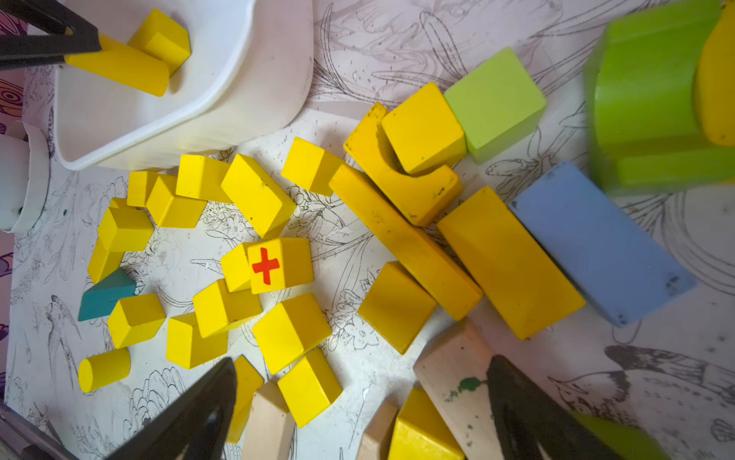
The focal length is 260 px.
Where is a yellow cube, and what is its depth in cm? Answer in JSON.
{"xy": [310, 387], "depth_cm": 15.8}
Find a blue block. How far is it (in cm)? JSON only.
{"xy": [629, 276], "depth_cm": 9.9}
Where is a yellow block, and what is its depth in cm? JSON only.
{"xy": [526, 286], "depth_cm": 11.3}
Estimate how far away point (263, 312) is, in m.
0.197
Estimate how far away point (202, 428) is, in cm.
7.8
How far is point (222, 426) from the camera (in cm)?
8.7
